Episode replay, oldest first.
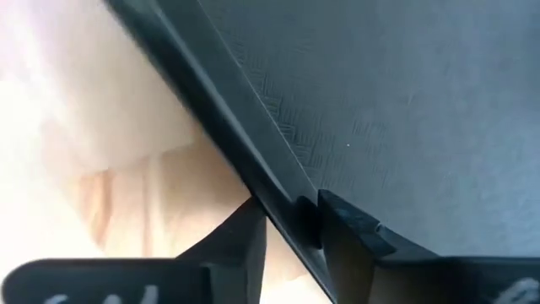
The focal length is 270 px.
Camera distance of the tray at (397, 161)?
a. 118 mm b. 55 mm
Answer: a
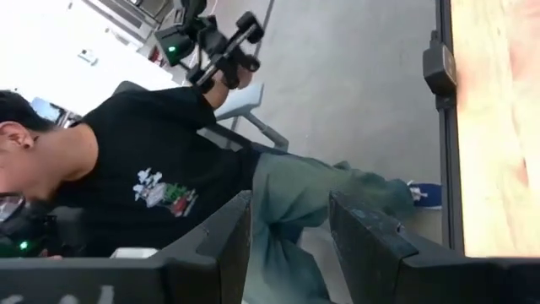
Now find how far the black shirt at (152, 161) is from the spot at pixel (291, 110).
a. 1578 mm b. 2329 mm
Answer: a
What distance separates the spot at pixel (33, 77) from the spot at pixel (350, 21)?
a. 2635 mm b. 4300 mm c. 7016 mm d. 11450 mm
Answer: a
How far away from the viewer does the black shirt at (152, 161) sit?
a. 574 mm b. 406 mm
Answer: a
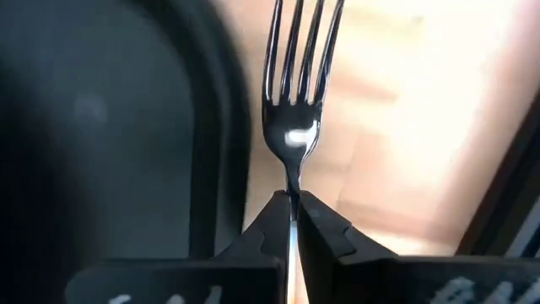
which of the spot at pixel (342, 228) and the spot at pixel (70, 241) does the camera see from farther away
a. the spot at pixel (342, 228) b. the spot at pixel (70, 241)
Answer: b
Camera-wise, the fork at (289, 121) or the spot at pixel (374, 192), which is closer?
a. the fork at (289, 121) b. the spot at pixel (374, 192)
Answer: a
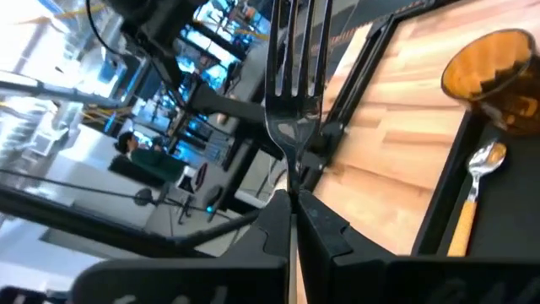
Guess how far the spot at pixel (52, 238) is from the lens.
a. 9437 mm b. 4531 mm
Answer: b
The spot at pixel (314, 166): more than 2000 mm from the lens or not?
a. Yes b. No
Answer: b
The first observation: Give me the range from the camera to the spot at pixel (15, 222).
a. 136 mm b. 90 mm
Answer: b
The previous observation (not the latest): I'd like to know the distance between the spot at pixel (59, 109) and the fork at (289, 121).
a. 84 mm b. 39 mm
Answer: a
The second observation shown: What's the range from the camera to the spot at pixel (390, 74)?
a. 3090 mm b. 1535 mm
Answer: b
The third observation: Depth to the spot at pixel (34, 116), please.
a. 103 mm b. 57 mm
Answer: a
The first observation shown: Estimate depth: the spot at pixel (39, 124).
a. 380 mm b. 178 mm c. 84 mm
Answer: c
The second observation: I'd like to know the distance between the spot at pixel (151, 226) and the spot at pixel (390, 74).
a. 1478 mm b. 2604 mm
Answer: a
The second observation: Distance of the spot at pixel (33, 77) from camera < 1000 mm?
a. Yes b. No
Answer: b
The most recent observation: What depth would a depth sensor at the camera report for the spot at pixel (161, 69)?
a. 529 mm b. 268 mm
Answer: a
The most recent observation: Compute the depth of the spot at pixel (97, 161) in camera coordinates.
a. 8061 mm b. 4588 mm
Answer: b
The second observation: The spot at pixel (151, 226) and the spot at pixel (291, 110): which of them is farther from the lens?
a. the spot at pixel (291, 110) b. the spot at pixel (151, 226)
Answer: a
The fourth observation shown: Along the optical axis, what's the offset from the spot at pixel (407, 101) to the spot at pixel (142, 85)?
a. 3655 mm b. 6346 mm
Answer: a
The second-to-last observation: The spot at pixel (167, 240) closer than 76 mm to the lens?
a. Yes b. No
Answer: b
